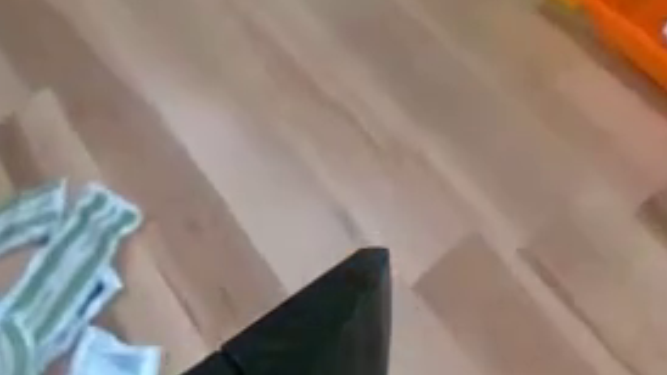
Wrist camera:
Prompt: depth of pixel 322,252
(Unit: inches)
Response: 14.8 inches

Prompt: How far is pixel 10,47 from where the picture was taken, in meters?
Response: 0.517 meters

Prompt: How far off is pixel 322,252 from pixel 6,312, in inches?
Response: 6.4 inches

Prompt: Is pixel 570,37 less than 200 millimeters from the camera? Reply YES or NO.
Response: NO

